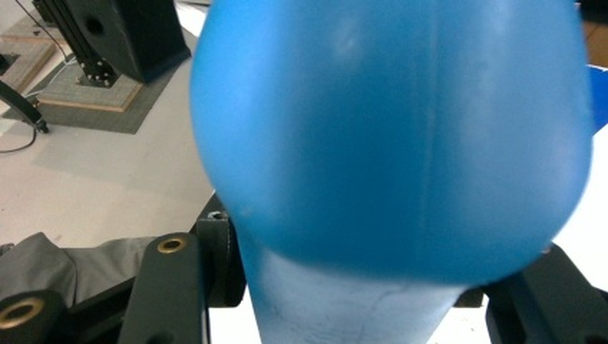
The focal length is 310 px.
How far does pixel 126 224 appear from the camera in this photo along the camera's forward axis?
1.056m

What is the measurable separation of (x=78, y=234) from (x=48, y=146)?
0.477 metres

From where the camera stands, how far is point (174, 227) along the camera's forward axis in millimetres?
1045

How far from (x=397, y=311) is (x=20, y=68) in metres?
2.096

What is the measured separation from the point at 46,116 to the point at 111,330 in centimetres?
171.3

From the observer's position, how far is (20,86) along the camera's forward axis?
56.67 inches

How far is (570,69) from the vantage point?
0.046m

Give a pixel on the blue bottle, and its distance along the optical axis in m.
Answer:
(390, 135), 0.045 m

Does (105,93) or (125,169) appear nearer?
(125,169)

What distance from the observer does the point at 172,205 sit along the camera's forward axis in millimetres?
1094

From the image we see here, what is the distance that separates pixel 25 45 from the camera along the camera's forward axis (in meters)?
1.641

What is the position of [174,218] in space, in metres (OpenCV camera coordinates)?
(-0.442, 0.161, 1.064)

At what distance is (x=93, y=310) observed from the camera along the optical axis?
6.9cm

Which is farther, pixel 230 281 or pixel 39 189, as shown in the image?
pixel 39 189

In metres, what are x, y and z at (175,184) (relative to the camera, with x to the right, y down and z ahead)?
(-0.471, 0.046, 1.148)

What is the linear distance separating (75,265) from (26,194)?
1.040m

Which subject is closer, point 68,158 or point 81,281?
point 81,281

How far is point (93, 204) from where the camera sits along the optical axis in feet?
3.615
